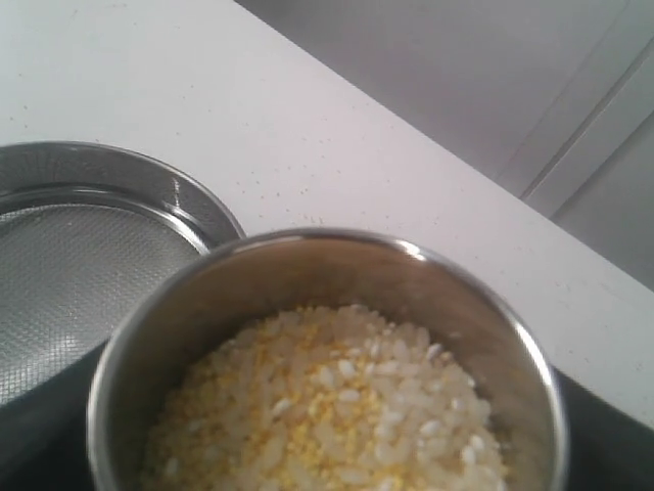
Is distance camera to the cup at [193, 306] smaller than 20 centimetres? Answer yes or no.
yes
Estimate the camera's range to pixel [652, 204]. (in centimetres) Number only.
83.2
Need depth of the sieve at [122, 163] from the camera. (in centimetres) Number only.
32.6
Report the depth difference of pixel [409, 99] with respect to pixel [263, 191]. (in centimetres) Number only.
61.3
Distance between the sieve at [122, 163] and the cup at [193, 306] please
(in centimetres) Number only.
26.5
